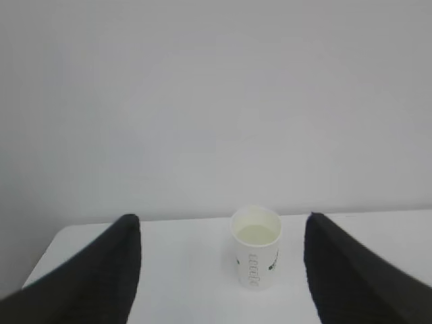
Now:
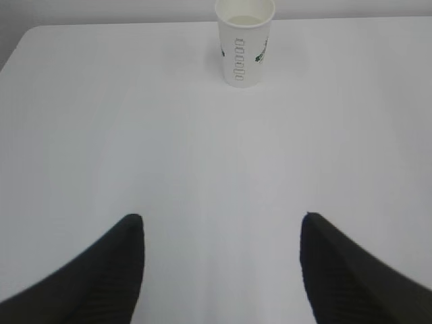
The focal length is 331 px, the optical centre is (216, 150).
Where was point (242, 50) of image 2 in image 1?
[256, 263]
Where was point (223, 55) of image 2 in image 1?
[238, 263]
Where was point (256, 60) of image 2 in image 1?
[269, 269]
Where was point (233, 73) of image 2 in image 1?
[248, 279]
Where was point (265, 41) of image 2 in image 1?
[276, 253]
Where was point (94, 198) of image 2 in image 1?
out of view
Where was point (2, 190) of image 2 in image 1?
out of view
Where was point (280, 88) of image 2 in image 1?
[295, 293]
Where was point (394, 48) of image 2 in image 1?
[399, 246]
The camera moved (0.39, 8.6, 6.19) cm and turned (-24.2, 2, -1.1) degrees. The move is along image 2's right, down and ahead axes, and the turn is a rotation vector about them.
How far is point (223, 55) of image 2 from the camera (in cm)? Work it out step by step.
In image 1: (238, 263)
Lens distortion: small
With the camera's turn undone = (238, 263) rotated by (24.2, -2, 1.1) degrees = (225, 119)
Disparity in y = 119 - 55 = 64 px
Pixels from centre = 119 - 150 = -31 px
Depth = (focal length * move down - pixels from centre * move ahead) / disparity = (331 * 8.6 - (-31) * 6.19) / 64 = (2846.6 - (-191.89)) / 64 = 3038.49 / 64 = 47.5 cm
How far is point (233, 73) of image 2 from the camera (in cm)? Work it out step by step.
In image 1: (248, 279)
Lens distortion: small
With the camera's turn undone = (248, 279) rotated by (24.2, -2, 1.1) degrees = (233, 133)
Disparity in y = 133 - 73 = 60 px
Pixels from centre = 133 - 150 = -17 px
Depth = (focal length * move down - pixels from centre * move ahead) / disparity = (331 * 8.6 - (-17) * 6.19) / 60 = (2846.6 - (-105.23)) / 60 = 2951.83 / 60 = 49.2 cm
